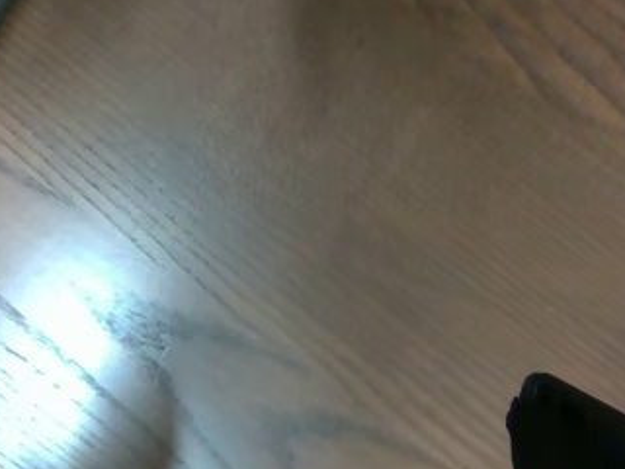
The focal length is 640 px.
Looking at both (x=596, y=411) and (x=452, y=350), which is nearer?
(x=596, y=411)

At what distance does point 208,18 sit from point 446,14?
11.7cm

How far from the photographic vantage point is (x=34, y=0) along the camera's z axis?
0.294 meters

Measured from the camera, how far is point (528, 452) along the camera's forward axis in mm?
100

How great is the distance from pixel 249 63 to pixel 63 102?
0.318 feet

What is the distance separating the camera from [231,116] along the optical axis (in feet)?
1.038

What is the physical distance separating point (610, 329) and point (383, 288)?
0.384ft

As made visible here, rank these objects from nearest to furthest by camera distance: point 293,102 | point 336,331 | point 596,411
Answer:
point 596,411
point 293,102
point 336,331

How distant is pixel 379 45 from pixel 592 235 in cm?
14.4

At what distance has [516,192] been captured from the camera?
0.340 metres

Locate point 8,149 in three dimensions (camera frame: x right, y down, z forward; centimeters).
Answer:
(-15.7, -4.3, 30.5)

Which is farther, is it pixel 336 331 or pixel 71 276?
pixel 336 331

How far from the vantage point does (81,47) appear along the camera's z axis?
0.987 ft

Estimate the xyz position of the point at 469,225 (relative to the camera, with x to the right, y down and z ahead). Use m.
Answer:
(0.077, -0.005, 0.341)

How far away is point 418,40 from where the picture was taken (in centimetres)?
32.1

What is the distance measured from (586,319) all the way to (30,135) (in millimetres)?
301

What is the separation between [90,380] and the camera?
33.2cm

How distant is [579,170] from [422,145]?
0.078m

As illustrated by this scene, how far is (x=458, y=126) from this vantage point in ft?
1.085

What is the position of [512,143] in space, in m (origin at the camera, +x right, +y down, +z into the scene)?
(0.097, -0.046, 0.336)

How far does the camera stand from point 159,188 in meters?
0.319

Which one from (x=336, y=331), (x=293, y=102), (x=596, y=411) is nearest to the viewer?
(x=596, y=411)

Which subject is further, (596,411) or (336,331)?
(336,331)
